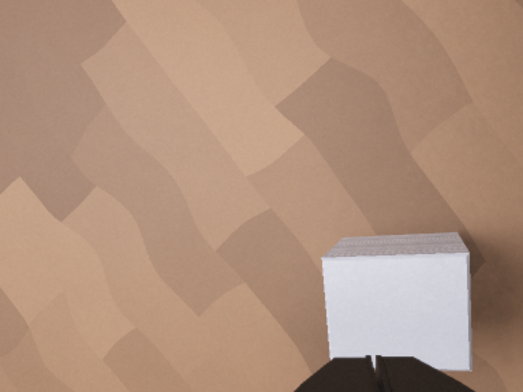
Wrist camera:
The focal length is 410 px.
Query: Seen from the camera, which is farther off, the block at (x=401, y=298) or point (x=321, y=361)?
Result: point (x=321, y=361)
Query: Give the depth of point (x=158, y=376) relative to the camera.
Result: approx. 25.2 centimeters
Query: How far is point (x=91, y=52) from me, looking through this camera?
Result: approx. 24.9 centimeters
Query: For this image, determine the depth of point (x=158, y=280).
Result: approx. 24.6 centimeters
Query: What's the camera depth reading for point (x=166, y=4)?
Result: approx. 23.1 centimeters
Query: What's the range from the camera to point (x=238, y=40)?
Result: approx. 21.8 centimeters
